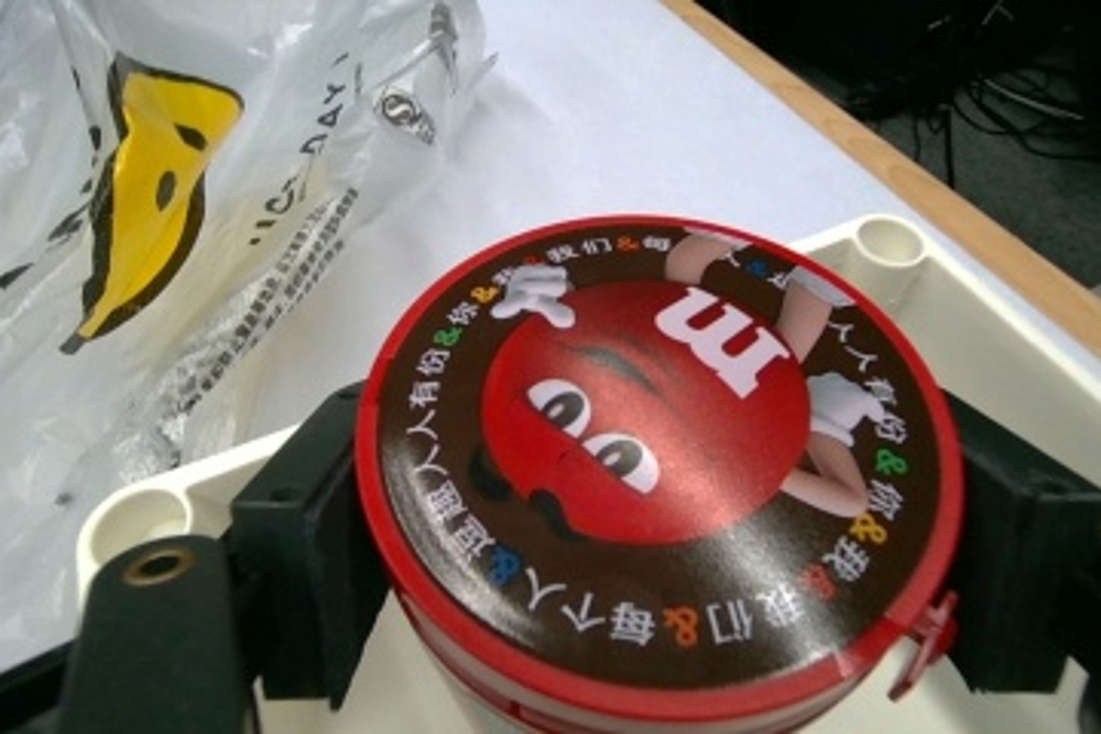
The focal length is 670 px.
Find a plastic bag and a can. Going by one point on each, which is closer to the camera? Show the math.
Plastic bag: pixel (264, 117), depth ≈ 27.0 cm
Can: pixel (659, 481), depth ≈ 6.9 cm
Depths: 6.9 < 27.0
Closer to the camera: can
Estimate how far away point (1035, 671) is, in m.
0.07
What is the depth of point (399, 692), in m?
0.18
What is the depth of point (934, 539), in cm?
6.5
